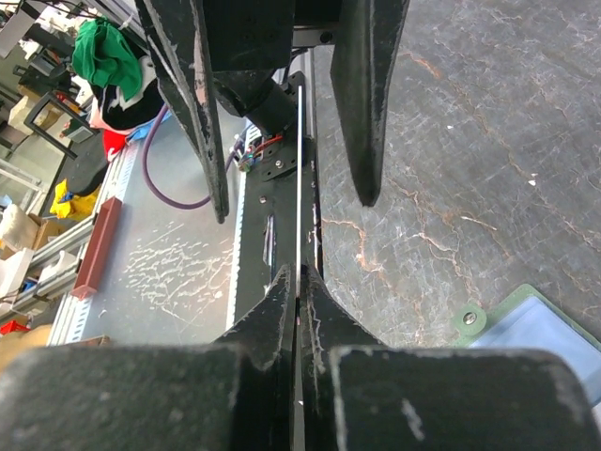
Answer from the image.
[request] how far away is the spot at pixel (316, 135) from the spot at pixel (594, 160)
Answer in centimetres. Answer in JSON.
[reply] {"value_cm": 31.9}
[request] Checking: how far is the spot at pixel (411, 314) from my camera right now in centimetres? Answer in JSON.
[reply] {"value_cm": 34.3}
[request] What is the true 3D distance from the spot at pixel (220, 302) to the spot at pixel (551, 57) in centimetres? Answer in JSON.
[reply] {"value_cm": 43.3}
[request] depth from camera for the spot at pixel (316, 135)
Answer in centimetres. Answer in JSON.
[reply] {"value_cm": 54.4}
[request] How far is the spot at pixel (551, 57) from where the picture was taken in centimetres? Answer in JSON.
[reply] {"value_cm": 37.8}
